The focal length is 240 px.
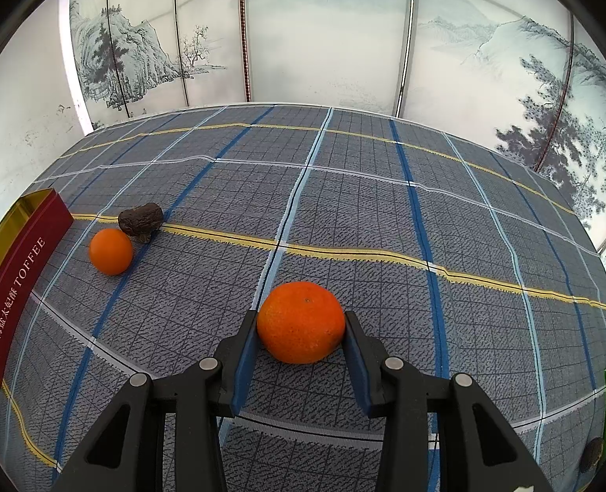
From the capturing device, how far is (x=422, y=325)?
12.2 centimetres

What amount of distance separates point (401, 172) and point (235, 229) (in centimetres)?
17.8

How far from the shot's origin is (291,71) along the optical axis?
2.005 ft

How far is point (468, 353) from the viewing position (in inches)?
4.24

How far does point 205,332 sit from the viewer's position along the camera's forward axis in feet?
0.392

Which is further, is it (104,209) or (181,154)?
(181,154)

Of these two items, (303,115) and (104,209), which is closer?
(104,209)

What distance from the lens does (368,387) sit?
64mm

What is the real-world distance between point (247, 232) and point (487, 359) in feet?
0.602

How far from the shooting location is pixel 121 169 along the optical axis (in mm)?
256

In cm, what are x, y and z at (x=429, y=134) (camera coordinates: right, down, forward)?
(21.0, -18.6, 33.1)

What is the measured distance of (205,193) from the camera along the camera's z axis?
20.3 centimetres

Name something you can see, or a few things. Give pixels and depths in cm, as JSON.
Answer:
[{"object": "orange", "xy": [301, 327], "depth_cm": 9.3}, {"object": "brown fruit", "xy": [140, 224], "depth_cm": 14.7}, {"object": "blue-grey plaid cloth", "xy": [380, 233], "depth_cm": 17.1}]

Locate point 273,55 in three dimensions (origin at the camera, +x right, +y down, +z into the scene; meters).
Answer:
(-0.090, -0.596, 0.577)

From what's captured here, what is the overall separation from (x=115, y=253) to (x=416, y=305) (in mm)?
199

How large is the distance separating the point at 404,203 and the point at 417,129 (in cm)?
24.0

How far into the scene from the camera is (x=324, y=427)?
0.088 meters

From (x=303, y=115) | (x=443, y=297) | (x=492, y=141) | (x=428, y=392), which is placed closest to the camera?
(x=428, y=392)
